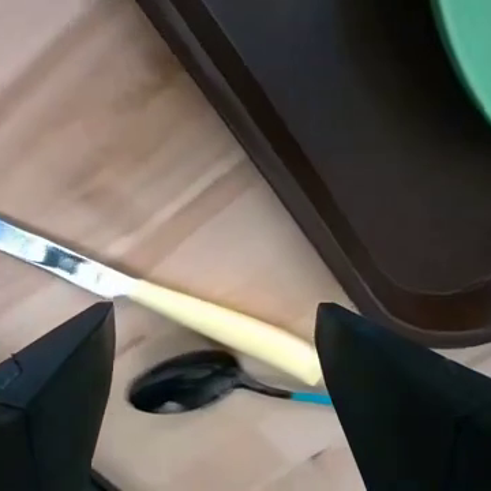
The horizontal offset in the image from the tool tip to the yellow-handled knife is 1.1 in to the right.
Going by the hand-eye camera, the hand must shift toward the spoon down.
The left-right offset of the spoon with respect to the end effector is 0.2 in to the left.
